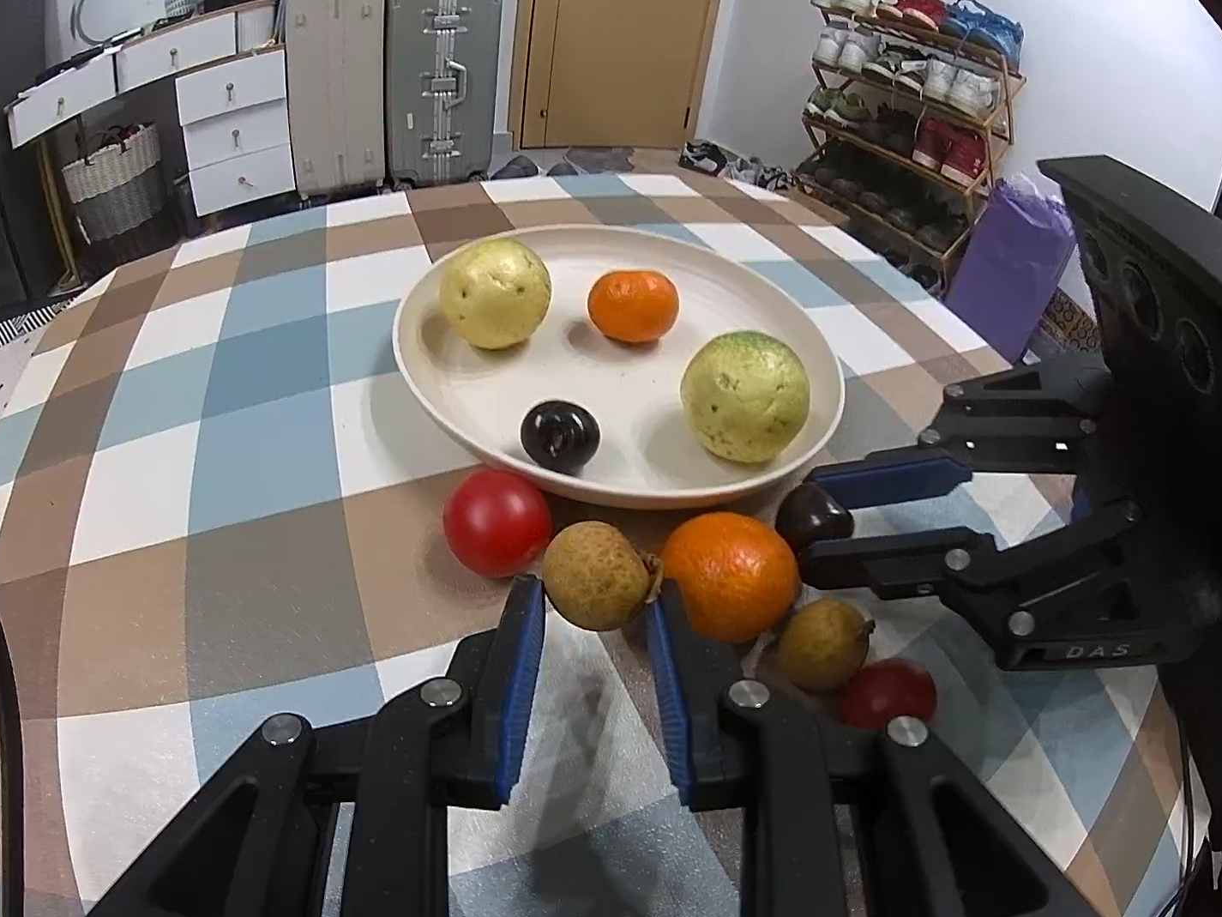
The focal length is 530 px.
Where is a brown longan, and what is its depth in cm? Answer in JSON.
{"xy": [598, 575], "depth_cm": 12.1}
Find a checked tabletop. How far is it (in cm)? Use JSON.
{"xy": [182, 467], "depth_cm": 19.7}
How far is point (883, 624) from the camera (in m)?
0.18
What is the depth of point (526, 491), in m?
0.17
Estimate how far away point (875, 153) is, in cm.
145.9
